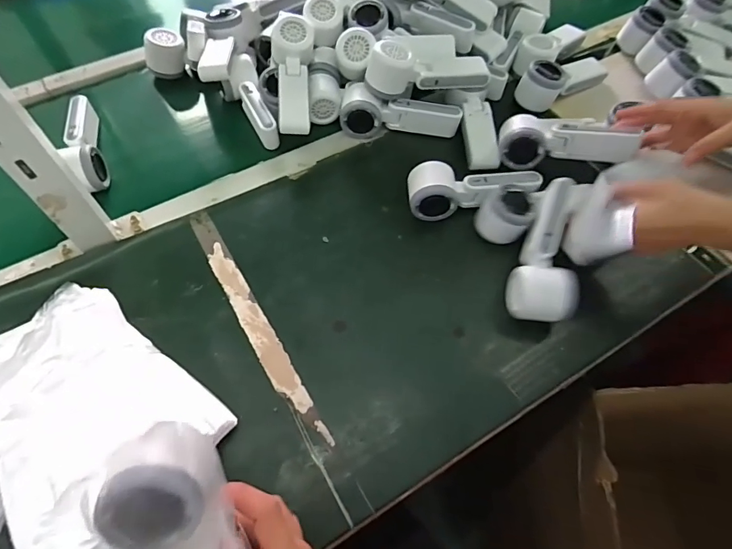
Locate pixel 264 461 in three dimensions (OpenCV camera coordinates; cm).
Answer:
(-9.8, 17.9, 41.9)

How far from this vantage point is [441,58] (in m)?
0.612

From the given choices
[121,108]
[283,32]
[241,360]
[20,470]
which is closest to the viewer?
[20,470]

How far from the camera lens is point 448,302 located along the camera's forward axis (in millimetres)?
514

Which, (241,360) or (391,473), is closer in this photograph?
(391,473)

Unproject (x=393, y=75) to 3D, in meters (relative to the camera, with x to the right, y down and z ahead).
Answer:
(0.035, -0.261, 0.577)

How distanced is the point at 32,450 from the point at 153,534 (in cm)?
19.5

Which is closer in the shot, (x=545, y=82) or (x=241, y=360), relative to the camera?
(x=241, y=360)

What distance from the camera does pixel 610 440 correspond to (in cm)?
91.1

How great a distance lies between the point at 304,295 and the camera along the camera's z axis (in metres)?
0.509

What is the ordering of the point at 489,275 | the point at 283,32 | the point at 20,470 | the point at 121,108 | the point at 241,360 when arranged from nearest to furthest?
1. the point at 20,470
2. the point at 241,360
3. the point at 489,275
4. the point at 283,32
5. the point at 121,108

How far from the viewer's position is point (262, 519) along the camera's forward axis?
28.0cm

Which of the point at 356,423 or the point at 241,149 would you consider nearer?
the point at 356,423

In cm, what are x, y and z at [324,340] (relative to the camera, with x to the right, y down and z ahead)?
(-4.6, 7.2, 48.4)

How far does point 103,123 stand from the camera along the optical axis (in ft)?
2.143

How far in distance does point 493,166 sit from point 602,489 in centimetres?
43.5

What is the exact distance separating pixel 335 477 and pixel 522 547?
54.1 centimetres

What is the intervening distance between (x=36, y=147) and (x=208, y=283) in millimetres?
208

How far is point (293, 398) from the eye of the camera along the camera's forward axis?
1.472 ft

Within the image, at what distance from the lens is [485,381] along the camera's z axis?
1.553 ft

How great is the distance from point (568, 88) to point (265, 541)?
27.62 inches

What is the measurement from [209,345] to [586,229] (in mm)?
418

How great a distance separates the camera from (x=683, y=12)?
0.756 m
